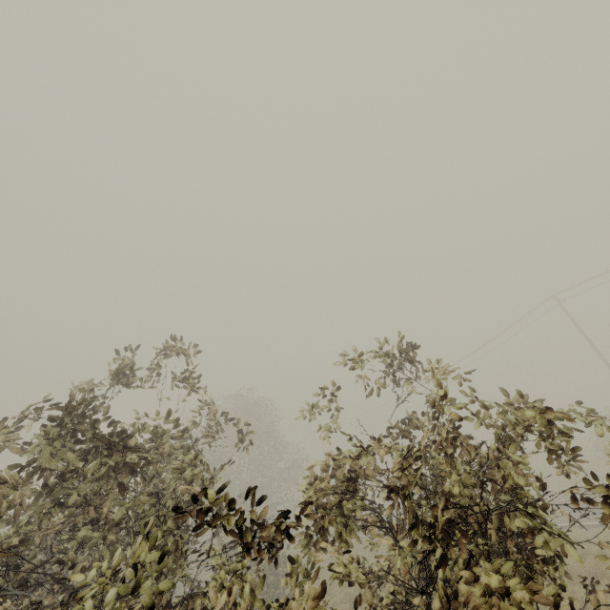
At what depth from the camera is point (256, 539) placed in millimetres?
14266

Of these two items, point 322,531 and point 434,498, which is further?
point 322,531

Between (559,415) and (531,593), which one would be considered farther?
(559,415)

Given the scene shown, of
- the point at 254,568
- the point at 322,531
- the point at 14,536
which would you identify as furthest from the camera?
the point at 254,568

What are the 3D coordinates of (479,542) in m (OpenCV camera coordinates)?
(1.35, 1.83, 2.35)

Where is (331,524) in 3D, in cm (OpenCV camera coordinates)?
(27, 227, 315)

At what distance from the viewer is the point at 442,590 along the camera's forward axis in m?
1.91

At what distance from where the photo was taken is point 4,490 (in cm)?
313

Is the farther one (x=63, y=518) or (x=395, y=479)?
(x=63, y=518)

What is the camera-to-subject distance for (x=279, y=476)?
28062 millimetres

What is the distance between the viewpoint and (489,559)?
7.60ft

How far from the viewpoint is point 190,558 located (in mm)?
17484

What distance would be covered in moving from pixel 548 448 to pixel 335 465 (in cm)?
213

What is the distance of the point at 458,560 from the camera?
2.23 metres

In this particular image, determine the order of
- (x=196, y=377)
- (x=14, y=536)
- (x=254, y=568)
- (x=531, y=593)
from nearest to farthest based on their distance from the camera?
(x=531, y=593) → (x=14, y=536) → (x=196, y=377) → (x=254, y=568)

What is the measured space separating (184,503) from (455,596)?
401cm

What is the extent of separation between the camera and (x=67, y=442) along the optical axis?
3965 millimetres

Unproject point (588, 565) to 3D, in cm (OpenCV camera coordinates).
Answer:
(851, 782, 915)

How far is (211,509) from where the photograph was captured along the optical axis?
1.54 metres

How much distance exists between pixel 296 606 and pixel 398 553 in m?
2.36

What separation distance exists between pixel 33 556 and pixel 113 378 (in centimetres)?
271
